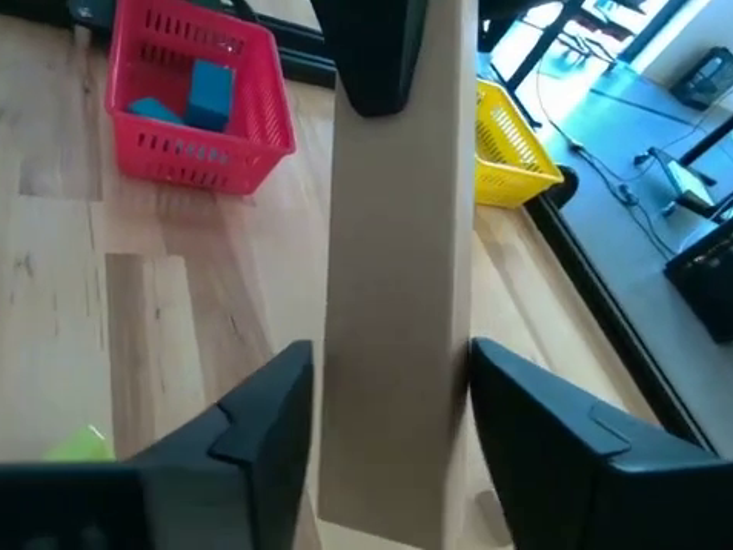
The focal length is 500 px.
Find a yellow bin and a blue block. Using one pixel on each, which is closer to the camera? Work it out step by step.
Yellow bin: at (518, 172), depth: about 45.2 cm
Blue block: at (211, 89), depth: about 37.1 cm
Comparison: 37.1 < 45.2
Closer to the camera: blue block
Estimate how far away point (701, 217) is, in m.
3.195
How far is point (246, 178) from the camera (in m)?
0.346
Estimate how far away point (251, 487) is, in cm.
6.1
